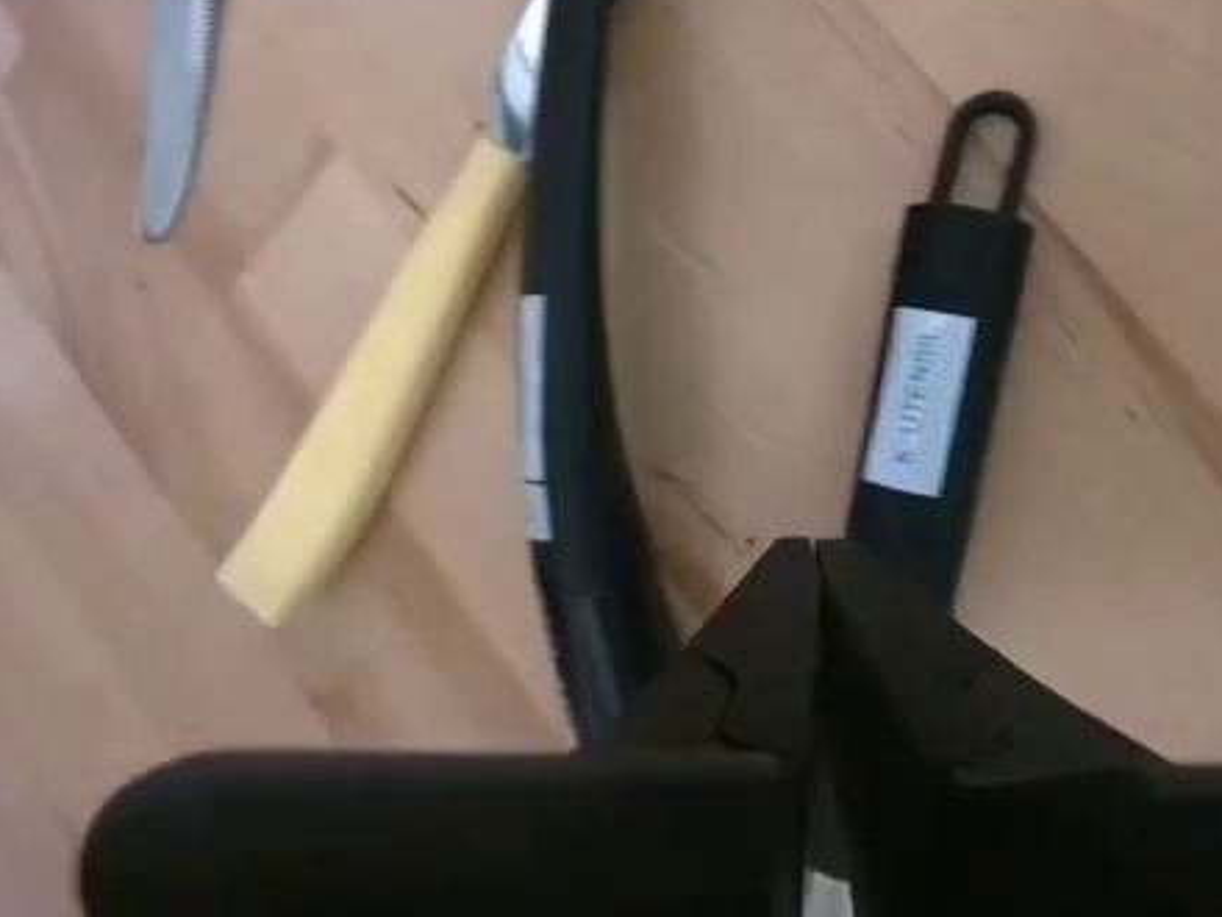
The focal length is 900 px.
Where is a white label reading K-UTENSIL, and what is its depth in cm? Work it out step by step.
Pixel: (928, 334)
Edges: (900, 491), (937, 311)
Span in the image = sqrt((937 - 900)^2 + (491 - 311)^2) = 184 px
Physical span ≈ 2.7 cm
Depth = focal length * physical span / span in the image = 900 * 2.7 / 184 = 13.2 cm
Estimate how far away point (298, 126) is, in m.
0.184
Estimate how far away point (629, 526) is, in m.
0.148
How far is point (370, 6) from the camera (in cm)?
17.4
